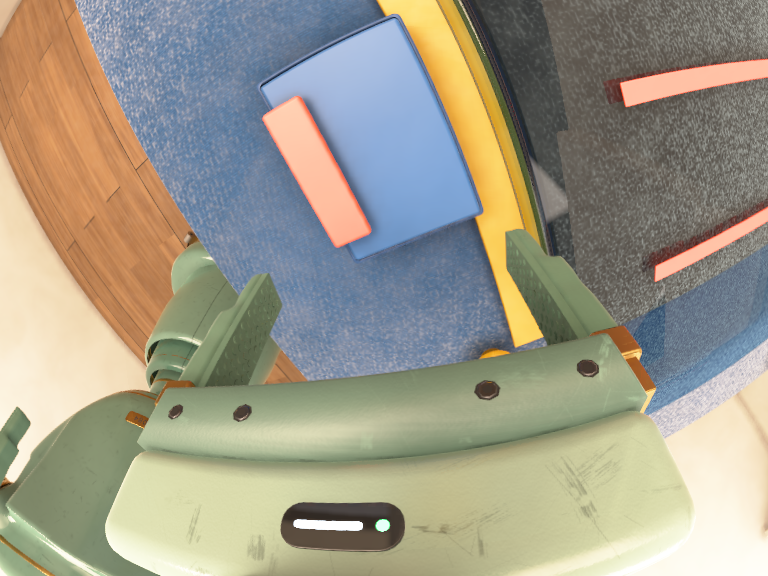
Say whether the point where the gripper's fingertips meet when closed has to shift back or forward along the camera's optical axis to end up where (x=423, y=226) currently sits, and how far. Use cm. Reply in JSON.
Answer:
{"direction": "forward", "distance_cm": 9.1}

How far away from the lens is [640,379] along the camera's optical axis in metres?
0.061

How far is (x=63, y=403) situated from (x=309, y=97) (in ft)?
5.632

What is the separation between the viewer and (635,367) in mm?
65

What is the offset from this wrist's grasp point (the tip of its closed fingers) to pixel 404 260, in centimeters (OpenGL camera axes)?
(1.9, 1.8, -16.8)

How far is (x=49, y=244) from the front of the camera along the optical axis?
42.33 inches

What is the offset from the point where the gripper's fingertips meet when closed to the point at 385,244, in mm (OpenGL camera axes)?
(0, 25, -100)

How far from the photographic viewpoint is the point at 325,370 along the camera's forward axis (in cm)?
40.5

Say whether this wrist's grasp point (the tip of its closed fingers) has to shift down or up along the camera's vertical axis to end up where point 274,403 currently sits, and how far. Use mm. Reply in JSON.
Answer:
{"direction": "down", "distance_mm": 33}

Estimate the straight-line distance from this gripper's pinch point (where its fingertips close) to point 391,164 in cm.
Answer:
10.1

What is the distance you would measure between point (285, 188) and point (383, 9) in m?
0.176

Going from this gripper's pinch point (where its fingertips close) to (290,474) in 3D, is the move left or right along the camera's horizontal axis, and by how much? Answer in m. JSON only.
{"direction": "left", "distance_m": 0.017}

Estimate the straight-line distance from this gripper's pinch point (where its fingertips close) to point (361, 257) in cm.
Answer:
11.0

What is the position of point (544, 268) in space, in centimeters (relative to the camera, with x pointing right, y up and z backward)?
(5.6, 0.7, -10.8)

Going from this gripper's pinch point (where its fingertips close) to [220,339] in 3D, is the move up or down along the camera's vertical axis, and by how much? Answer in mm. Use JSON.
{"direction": "down", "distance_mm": 27}

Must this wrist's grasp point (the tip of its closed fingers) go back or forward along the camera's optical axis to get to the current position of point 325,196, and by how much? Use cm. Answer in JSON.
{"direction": "forward", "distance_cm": 6.8}

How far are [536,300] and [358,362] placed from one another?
1.014ft

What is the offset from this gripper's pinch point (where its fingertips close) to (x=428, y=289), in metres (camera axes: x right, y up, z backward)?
(0.044, -0.010, -0.185)

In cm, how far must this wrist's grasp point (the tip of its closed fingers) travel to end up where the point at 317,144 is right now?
10.8

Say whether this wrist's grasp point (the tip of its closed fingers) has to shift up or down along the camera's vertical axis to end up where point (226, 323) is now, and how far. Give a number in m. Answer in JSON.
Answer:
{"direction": "down", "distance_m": 0.022}
